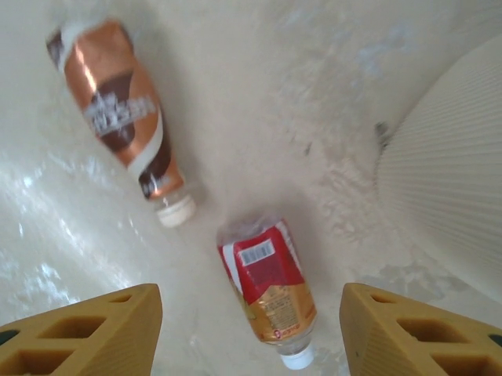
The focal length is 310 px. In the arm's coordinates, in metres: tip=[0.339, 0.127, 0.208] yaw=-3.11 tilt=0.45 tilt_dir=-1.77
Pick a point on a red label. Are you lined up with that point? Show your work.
Red label: pixel (269, 267)
Where the gripper would land: (230, 216)
Offset right in the image: about 0.027 m
Offset up in the image: about -0.031 m
Image right, in the arm's axes = (cos(yaw), sin(yaw)) = (cos(-3.11), sin(-3.11)) = (-1.000, -0.032)
Image up, in the arm's axes = (-sin(yaw), cos(yaw)) = (0.032, -1.000)
Move = offset right * image right + offset up * image up = 0.027 * (-1.000, -0.032) + (-0.031) * (0.032, -1.000) = (-0.028, 0.030) m
Target = tip + move = (0.339, 0.127) + (-0.028, 0.030) = (0.311, 0.157) m
Length of the move = sqrt((-0.028)^2 + 0.030^2) = 0.041 m
Lined up (within 0.02 m)? 0.041 >= 0.02, so no
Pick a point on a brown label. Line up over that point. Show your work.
Brown label: pixel (125, 117)
Where the gripper would land: (230, 216)
Offset right in the image: about -0.076 m
Offset up in the image: about 0.078 m
Image right, in the arm's axes = (cos(yaw), sin(yaw)) = (cos(-3.11), sin(-3.11)) = (-1.000, -0.032)
Image up, in the arm's axes = (-sin(yaw), cos(yaw)) = (0.032, -1.000)
Move = offset right * image right + offset up * image up = -0.076 * (-1.000, -0.032) + 0.078 * (0.032, -1.000) = (0.078, -0.076) m
Target = tip + move = (0.339, 0.127) + (0.078, -0.076) = (0.417, 0.051) m
Length of the move = sqrt(0.078^2 + (-0.076)^2) = 0.109 m
Lined up to begin with (within 0.02 m)? 0.109 >= 0.02, so no
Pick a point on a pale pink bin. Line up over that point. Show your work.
Pale pink bin: pixel (447, 196)
Where the gripper would land: (230, 216)
Offset right in the image: about 0.129 m
Offset up in the image: about 0.024 m
Image right, in the arm's axes = (cos(yaw), sin(yaw)) = (cos(-3.11), sin(-3.11)) = (-1.000, -0.032)
Image up, in the arm's axes = (-sin(yaw), cos(yaw)) = (0.032, -1.000)
Move = offset right * image right + offset up * image up = 0.129 * (-1.000, -0.032) + 0.024 * (0.032, -1.000) = (-0.128, -0.028) m
Target = tip + move = (0.339, 0.127) + (-0.128, -0.028) = (0.211, 0.099) m
Length of the move = sqrt((-0.128)^2 + (-0.028)^2) = 0.131 m
Lined up to begin with (within 0.02 m)? 0.131 >= 0.02, so no
